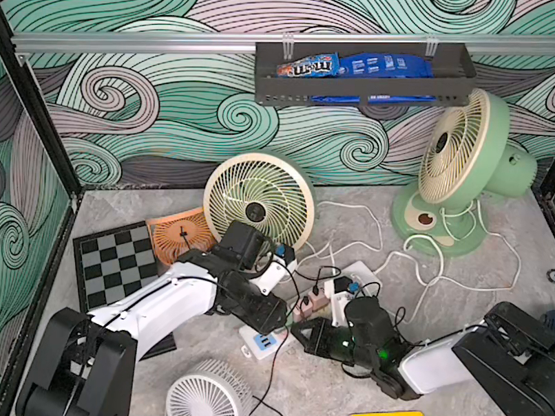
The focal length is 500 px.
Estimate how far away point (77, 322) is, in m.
0.497
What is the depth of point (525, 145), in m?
1.188
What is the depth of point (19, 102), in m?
1.045
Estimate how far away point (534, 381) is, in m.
0.517
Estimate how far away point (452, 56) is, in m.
0.970
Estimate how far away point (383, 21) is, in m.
0.952
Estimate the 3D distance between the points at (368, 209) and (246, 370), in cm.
48.0
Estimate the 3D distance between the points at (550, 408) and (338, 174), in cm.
82.3
